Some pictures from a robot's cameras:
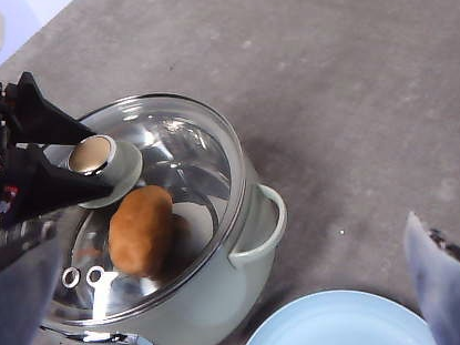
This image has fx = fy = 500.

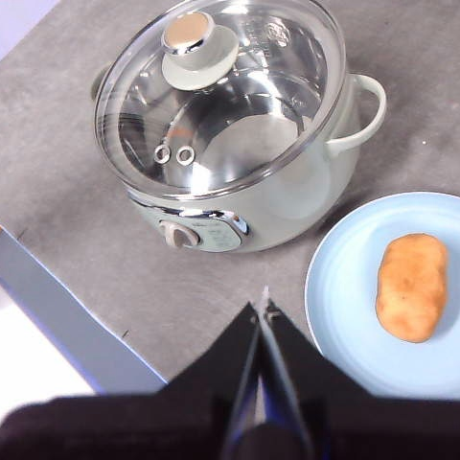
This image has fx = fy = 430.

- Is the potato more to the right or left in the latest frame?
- right
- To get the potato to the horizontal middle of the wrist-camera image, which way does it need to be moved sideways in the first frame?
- right
